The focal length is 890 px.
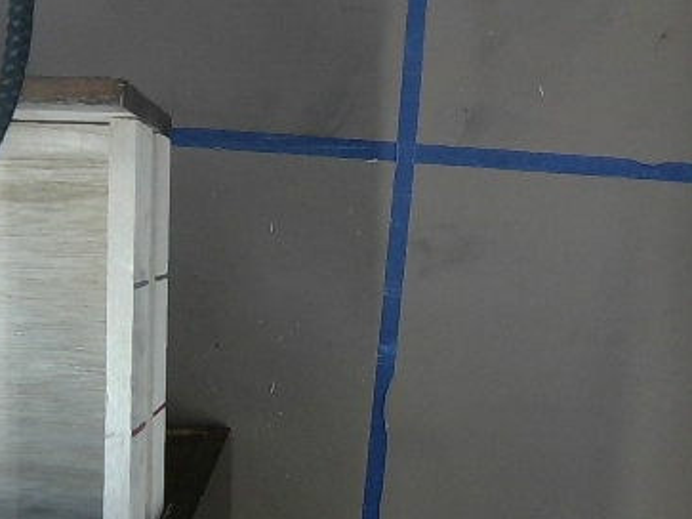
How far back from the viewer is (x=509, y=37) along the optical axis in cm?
45.5

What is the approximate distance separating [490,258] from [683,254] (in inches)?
3.92

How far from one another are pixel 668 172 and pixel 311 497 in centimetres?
25.3

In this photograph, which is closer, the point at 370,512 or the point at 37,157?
the point at 37,157

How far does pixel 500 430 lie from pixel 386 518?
0.260ft

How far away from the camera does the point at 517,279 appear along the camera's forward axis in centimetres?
46.7

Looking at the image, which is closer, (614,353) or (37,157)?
(37,157)

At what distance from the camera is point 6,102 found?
0.282 metres

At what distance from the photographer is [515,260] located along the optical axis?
466mm

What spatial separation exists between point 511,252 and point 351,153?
98 mm

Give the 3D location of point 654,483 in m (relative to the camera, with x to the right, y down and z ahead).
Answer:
(0.168, 0.122, 0.478)

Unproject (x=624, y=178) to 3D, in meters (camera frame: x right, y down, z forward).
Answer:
(0.142, -0.041, 0.462)

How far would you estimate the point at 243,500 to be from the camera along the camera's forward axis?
479 millimetres

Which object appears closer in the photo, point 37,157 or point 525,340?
point 37,157

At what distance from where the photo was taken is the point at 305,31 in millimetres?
454

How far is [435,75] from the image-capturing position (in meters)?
0.456

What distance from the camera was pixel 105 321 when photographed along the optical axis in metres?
0.347

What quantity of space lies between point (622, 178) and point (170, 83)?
9.29 inches

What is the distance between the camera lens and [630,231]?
18.30 inches

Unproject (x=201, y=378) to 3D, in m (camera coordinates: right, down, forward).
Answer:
(-0.078, 0.064, 0.472)

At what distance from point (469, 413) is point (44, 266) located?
0.238 m
